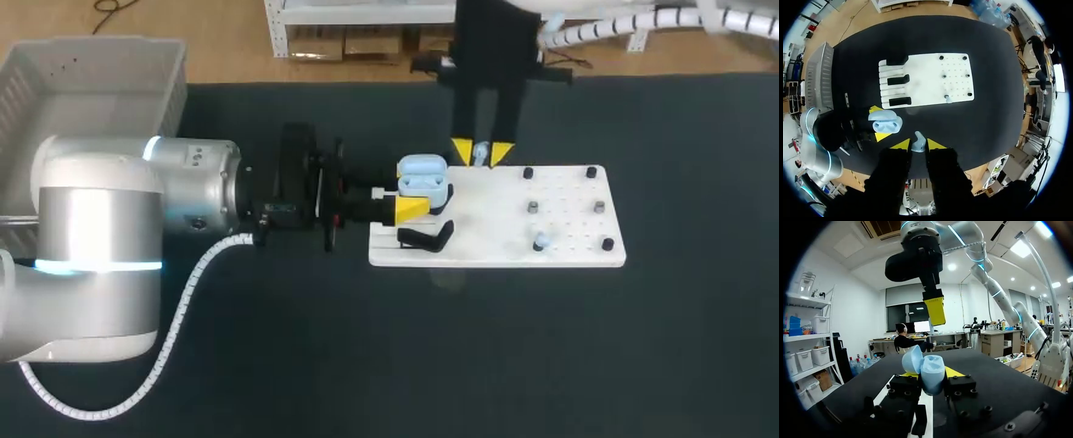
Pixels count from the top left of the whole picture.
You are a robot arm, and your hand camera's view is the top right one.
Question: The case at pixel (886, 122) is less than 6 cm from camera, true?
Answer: No.

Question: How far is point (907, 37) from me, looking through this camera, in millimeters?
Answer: It's 260 mm away.

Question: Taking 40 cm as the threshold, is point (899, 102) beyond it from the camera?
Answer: No.

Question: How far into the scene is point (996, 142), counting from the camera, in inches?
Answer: Its depth is about 12.4 in.

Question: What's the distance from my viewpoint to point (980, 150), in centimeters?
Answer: About 31.7 cm from the camera.

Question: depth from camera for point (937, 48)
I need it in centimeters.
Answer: 26.7 cm.

